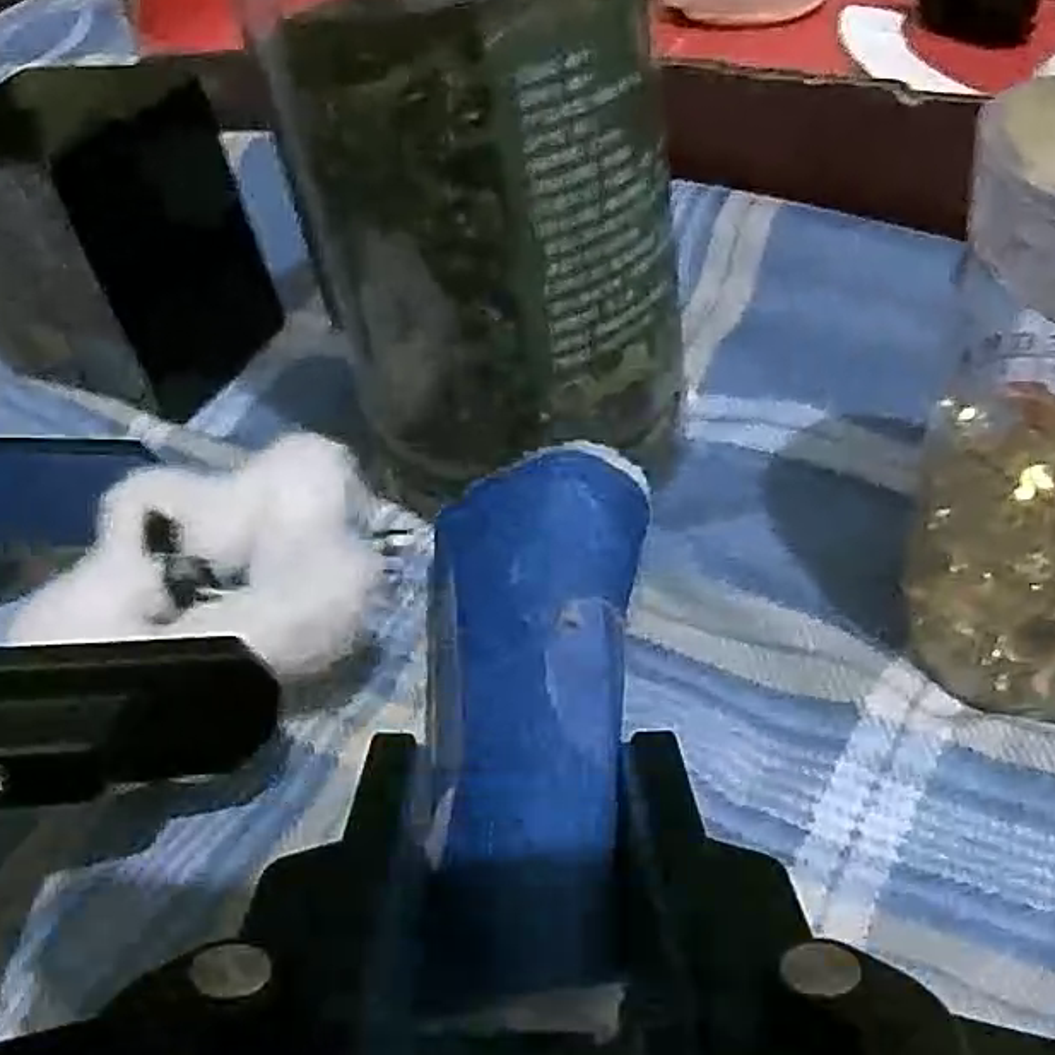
### How wide does the hand have to open to take the blue roll at pixel (534, 674)?
A: 23 millimeters B: 45 millimeters C: 12 millimeters
A

### If I'm looking through this camera, how far away is the black box at pixel (98, 247)?
A: 321 millimeters B: 107 millimeters C: 185 millimeters
C

